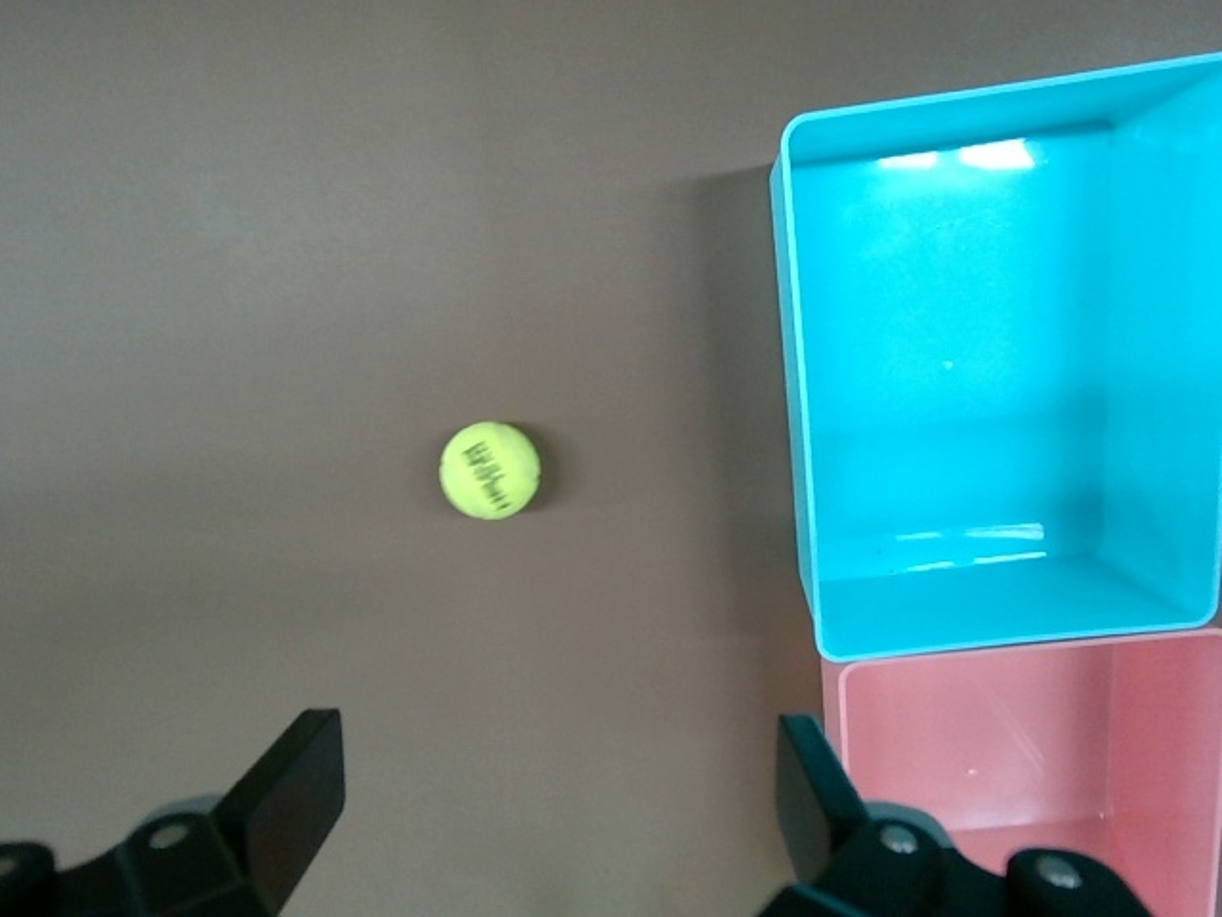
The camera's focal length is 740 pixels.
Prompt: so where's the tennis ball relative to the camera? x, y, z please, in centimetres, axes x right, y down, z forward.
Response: [-8.3, -0.1, 48.9]

